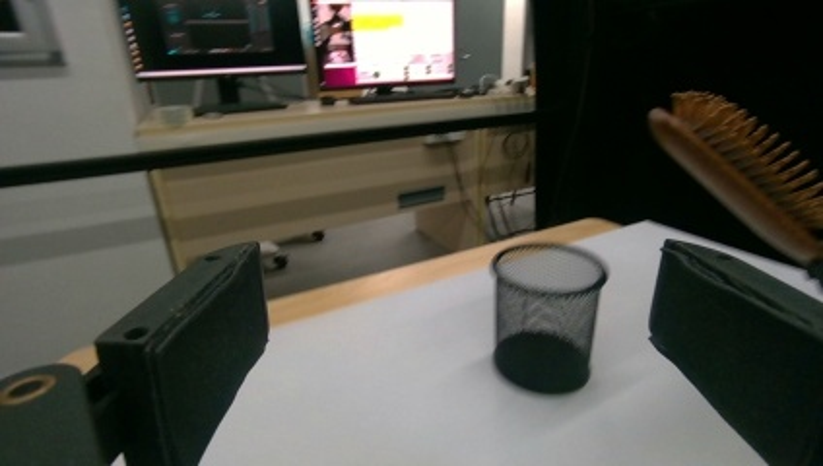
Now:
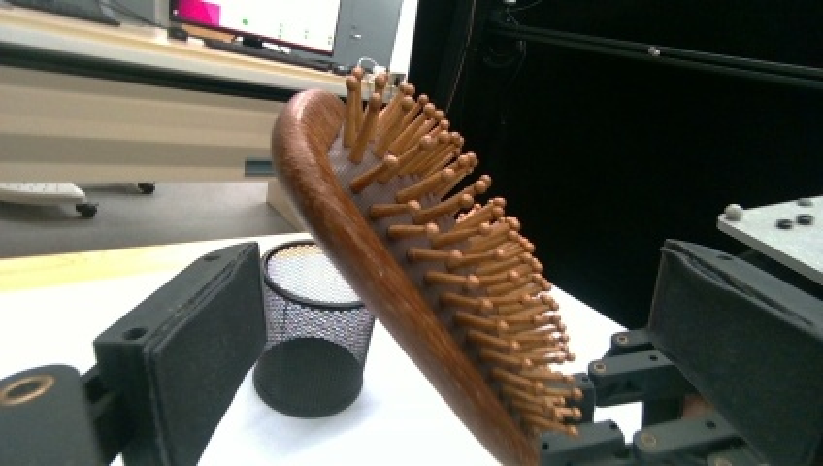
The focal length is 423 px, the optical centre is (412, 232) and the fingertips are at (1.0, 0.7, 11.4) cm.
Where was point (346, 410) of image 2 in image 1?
[582, 390]
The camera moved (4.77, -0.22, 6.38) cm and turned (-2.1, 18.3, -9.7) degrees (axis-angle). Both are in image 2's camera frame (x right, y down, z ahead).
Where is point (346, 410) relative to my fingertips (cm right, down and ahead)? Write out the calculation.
Same point in image 1: (582, 390)
Lens distortion: small
Without the rotation = (582, 390) rotated by (2.1, -18.3, 9.7) degrees = (413, 377)
Parallax in x = 413 − 346 = 67 px
Pixels from centre = 413 − 412 = 1 px
Depth = (focal length × move right − pixels from centre × move ahead) ÷ parallax = (423 × 4.77 − 1 × 6.38) ÷ 67 = (2017.71 − 6.38) ÷ 67 = 2011.33 ÷ 67 = 30.0 cm
Right of the camera = (x − centre x) × depth ÷ focal length = (346 − 412) × 30.0 ÷ 423 = -4.7 cm
Down from the camera = (y − centre y) × depth ÷ focal length = (410 − 232) × 30.0 ÷ 423 = 12.6 cm
From the fingertips = (right, down, depth) − fingertips = (-4.7, 12.6, 30.0) − (1.0, 0.7, 11.4) = (-5.7, 11.9, 18.6) cm
Between the fingers? no
